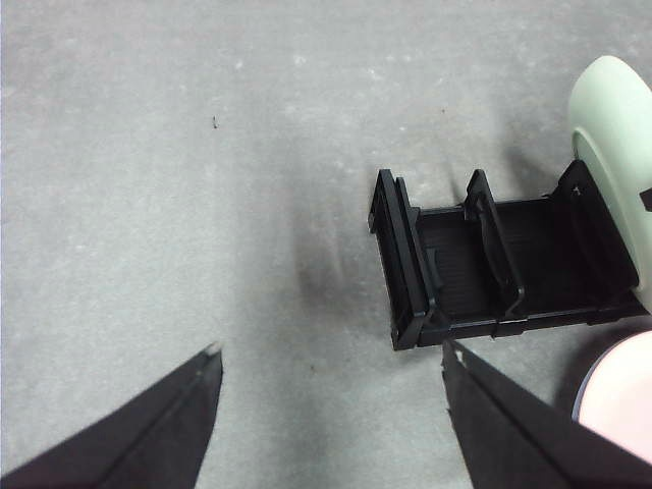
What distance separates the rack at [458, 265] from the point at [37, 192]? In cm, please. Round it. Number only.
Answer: 39
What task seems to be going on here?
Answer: Probably putting plates in a rack
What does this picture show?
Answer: A black slotted rack sits on a grey surface with a pale green plate standing at its right end, a pale pink round plate partly in view at the lower right, and two dark gripper fingers at the bottom edge.
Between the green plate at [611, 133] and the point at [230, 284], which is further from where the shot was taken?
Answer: point at [230, 284]
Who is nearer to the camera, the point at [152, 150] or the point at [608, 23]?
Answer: point at [152, 150]
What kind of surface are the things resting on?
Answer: A plain, mottled grey surface
